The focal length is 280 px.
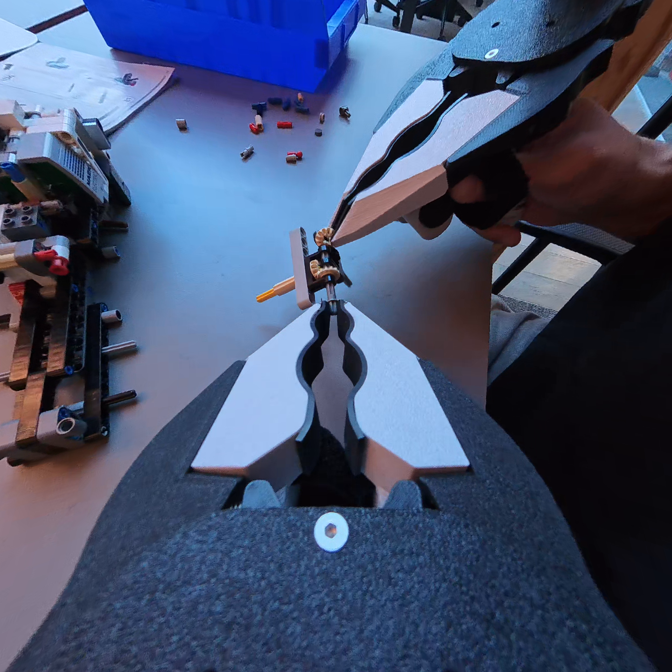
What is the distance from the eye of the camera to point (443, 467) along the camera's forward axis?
64 mm

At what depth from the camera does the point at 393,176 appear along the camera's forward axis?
14.0cm

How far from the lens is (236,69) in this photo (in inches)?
13.14

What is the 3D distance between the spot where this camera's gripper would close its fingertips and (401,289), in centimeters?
8.0

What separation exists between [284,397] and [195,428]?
0.024m

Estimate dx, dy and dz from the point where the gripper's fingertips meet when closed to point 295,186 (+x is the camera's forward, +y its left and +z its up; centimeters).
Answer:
(10.4, 3.7, 12.2)

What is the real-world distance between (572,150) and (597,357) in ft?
0.461

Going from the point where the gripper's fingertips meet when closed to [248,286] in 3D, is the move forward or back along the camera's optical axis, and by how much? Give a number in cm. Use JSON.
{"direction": "forward", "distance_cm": 5.0}

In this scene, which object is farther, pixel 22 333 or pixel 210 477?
pixel 22 333

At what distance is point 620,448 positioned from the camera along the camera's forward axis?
0.165 metres

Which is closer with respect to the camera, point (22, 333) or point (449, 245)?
point (22, 333)

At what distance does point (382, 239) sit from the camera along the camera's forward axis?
0.770 ft

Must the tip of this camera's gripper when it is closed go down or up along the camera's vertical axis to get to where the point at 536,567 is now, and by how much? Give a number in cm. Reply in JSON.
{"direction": "down", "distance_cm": 5.5}

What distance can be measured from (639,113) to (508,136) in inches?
127.97

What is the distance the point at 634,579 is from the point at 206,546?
21.1 cm

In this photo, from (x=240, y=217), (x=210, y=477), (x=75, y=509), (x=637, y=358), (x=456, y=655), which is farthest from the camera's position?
(x=240, y=217)

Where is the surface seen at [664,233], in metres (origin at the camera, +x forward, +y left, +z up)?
(0.200, -0.232, 0.073)

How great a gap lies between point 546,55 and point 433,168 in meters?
0.061

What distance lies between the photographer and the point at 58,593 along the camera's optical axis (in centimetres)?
12.1

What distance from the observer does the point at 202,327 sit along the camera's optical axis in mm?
185

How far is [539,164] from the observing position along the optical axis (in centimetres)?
15.5

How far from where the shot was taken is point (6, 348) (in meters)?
0.168

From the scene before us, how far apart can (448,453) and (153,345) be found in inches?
7.06

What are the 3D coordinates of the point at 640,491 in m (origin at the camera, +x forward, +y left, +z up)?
(0.150, -0.161, -0.082)

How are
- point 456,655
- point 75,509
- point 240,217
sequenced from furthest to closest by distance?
point 240,217 > point 75,509 > point 456,655

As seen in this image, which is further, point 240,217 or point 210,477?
point 240,217

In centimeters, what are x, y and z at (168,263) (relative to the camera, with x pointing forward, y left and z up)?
(20.6, 12.2, 5.3)
